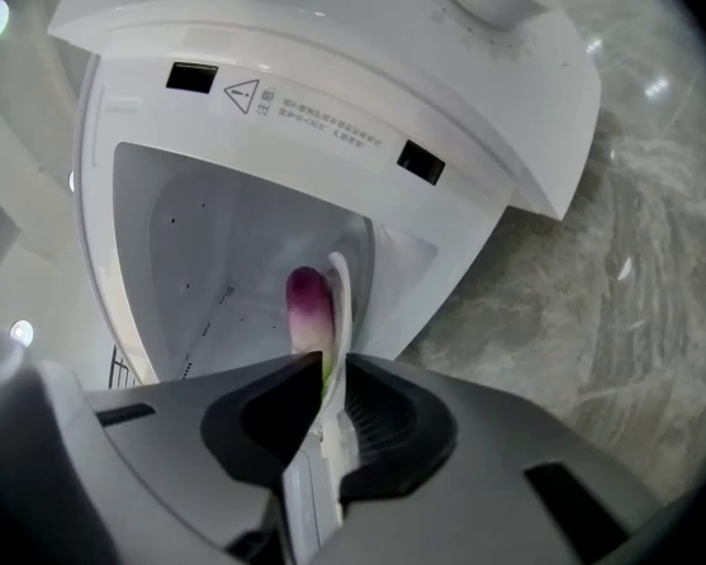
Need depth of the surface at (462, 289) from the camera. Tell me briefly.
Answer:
Looking through the camera, the surface at (462, 289) is about 13.7 centimeters away.
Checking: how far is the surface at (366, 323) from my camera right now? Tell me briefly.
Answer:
Relative to the camera, the surface at (366, 323) sits at a depth of 16.6 centimeters.
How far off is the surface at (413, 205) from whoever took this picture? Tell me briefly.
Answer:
Looking through the camera, the surface at (413, 205) is about 8.7 centimeters away.
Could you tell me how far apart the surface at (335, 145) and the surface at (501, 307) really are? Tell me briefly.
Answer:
From the surface at (335, 145) to the surface at (501, 307) it is 13.1 centimeters.
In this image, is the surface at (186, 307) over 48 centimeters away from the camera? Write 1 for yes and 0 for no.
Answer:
0
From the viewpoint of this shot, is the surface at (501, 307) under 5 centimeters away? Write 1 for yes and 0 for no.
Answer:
0
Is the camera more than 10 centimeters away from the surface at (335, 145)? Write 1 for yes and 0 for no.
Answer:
0
